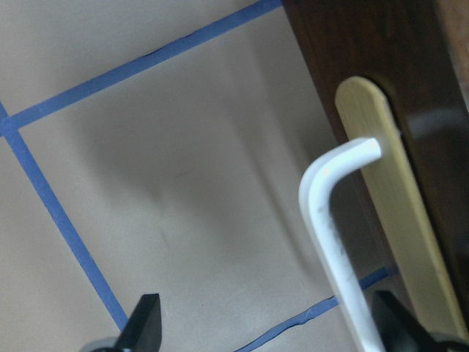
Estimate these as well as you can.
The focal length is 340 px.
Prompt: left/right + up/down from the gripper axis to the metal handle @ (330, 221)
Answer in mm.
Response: 21 to the right, 46 up

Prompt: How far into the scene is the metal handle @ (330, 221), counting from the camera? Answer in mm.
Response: 121

